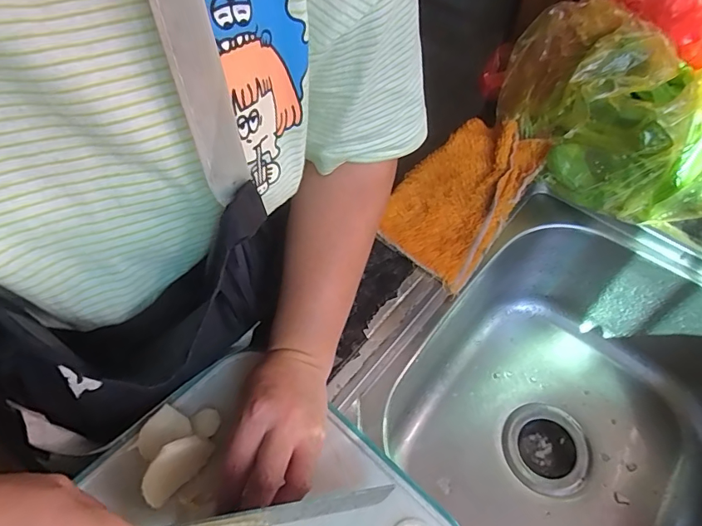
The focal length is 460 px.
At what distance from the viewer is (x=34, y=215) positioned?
19.8 cm

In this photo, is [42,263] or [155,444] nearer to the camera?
[42,263]

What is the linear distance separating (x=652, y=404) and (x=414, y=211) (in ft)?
1.376

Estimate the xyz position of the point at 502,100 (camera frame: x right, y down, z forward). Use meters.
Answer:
(0.205, -0.219, 0.616)

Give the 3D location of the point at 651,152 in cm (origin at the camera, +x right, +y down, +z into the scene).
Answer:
(31.7, -11.7, 47.2)

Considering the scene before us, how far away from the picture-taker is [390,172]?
15.13 inches

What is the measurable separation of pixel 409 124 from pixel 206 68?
18.6 centimetres

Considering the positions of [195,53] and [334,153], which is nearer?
[195,53]

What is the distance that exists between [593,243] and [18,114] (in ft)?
1.918

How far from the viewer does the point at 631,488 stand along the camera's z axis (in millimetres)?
547

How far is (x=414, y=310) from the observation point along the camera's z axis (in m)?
0.470

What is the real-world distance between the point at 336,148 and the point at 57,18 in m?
0.194

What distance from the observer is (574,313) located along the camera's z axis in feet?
2.147

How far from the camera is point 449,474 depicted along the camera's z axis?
22.27 inches

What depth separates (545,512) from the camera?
1.766 feet

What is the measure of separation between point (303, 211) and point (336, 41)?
0.464 ft

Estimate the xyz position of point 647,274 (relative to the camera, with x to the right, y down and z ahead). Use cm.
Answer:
(36.6, 1.4, 55.4)

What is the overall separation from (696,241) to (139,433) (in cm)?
62.3

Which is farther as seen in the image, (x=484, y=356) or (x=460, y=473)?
(x=484, y=356)

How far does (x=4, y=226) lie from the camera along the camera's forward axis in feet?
0.634

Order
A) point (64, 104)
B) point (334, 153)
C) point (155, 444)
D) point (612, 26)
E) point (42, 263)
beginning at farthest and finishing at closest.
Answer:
point (612, 26)
point (155, 444)
point (334, 153)
point (42, 263)
point (64, 104)

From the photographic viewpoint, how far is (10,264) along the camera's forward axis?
0.198m

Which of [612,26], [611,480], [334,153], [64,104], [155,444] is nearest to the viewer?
[64,104]
